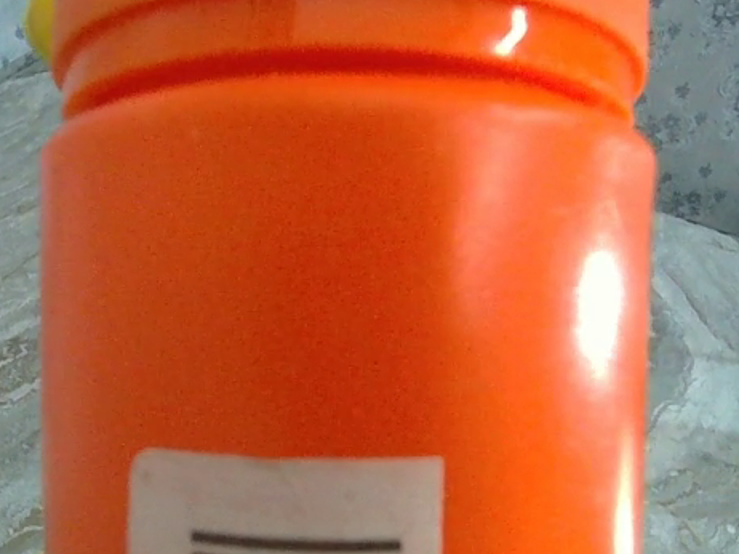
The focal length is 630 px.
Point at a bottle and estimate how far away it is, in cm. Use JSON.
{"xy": [343, 313], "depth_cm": 4.4}
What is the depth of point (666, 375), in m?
0.44
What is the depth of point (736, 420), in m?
0.42
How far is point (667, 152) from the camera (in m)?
0.61
